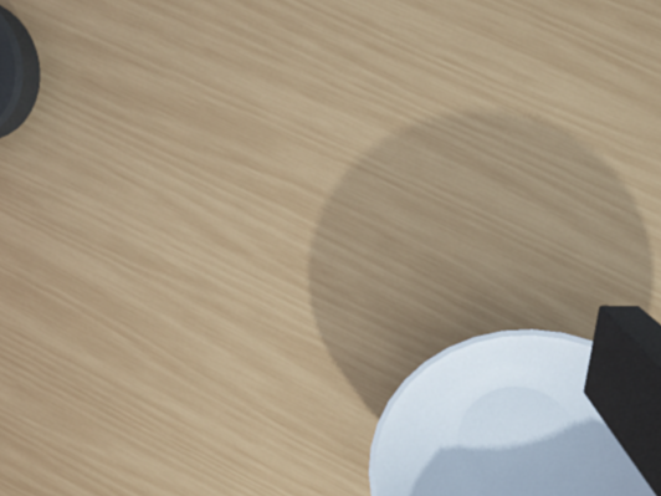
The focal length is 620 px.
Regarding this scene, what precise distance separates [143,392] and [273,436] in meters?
0.094

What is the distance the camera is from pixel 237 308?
395 millimetres

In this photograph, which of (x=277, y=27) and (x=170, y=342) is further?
(x=170, y=342)

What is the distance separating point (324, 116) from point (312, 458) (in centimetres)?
21.7

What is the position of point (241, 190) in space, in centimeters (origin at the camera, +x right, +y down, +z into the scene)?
(-5.5, -3.5, 38.3)

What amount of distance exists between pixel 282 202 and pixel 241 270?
5.1 centimetres

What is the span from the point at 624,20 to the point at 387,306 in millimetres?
204

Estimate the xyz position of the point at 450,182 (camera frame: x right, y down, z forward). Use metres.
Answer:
(0.070, -0.038, 0.361)

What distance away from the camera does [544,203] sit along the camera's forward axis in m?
0.353

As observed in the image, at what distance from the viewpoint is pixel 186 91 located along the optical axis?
379 millimetres

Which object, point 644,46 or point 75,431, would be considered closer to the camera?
point 644,46

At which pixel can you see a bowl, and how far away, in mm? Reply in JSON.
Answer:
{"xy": [508, 453], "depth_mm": 375}

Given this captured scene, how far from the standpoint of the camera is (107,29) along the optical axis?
382mm

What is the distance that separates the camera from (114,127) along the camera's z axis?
1.283ft

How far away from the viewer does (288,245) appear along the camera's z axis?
383 mm

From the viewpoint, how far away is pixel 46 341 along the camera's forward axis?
1.388 feet

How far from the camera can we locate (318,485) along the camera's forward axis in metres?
0.404
